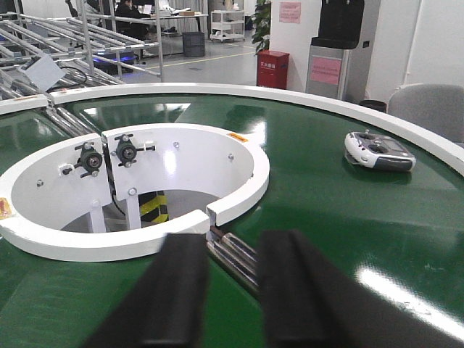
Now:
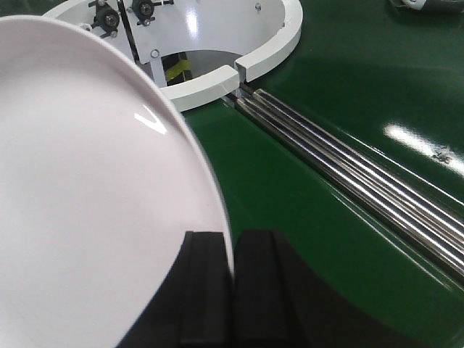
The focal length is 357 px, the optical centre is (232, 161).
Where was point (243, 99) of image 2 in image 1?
[212, 243]
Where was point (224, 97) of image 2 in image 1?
[194, 239]
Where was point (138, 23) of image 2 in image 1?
[119, 164]
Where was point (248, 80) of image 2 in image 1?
[218, 224]
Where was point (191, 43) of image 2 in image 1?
[167, 183]
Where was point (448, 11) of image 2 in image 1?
[397, 170]
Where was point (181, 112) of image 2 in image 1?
[150, 254]
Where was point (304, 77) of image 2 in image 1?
[272, 224]
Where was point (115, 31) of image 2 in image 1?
[97, 171]
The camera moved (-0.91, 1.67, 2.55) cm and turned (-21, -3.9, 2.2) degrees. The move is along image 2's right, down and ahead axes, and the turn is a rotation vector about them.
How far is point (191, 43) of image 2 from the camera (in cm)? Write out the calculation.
In image 1: (167, 183)
Lens distortion: small
Without the rotation = (167, 183) rotated by (21, 3.9, -2.2) degrees = (188, 51)
Disparity in y = 51 - 43 = 8 px, too small to triangulate
Depth ≈ 111.0 cm
